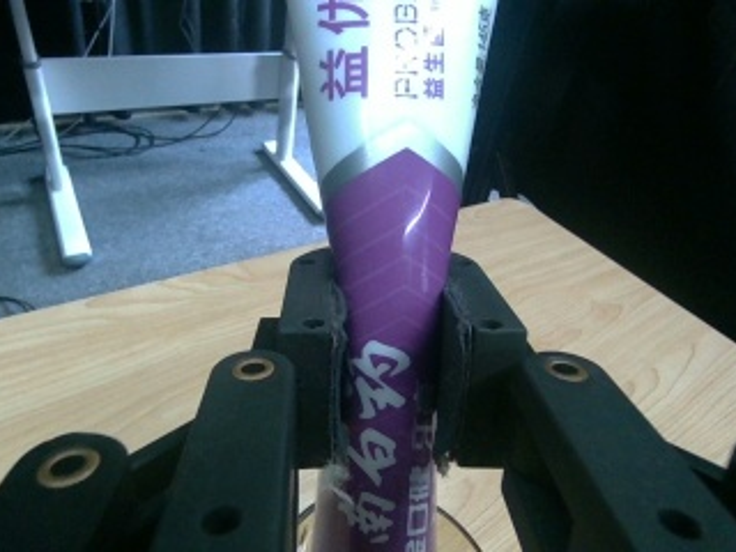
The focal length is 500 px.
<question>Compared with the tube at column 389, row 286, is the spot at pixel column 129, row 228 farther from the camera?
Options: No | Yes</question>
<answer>Yes</answer>
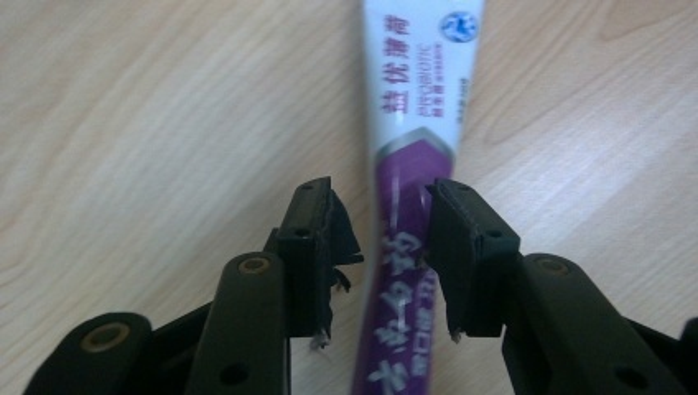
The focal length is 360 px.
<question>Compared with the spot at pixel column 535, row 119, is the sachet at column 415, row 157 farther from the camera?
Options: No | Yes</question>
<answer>No</answer>
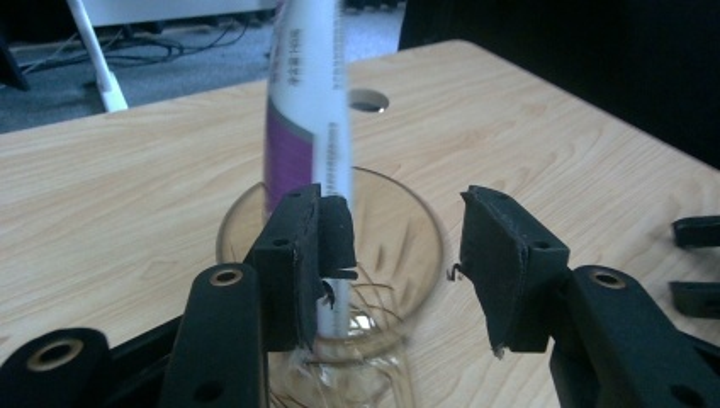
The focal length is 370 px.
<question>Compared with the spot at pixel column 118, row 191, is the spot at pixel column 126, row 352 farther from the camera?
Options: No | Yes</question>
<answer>No</answer>
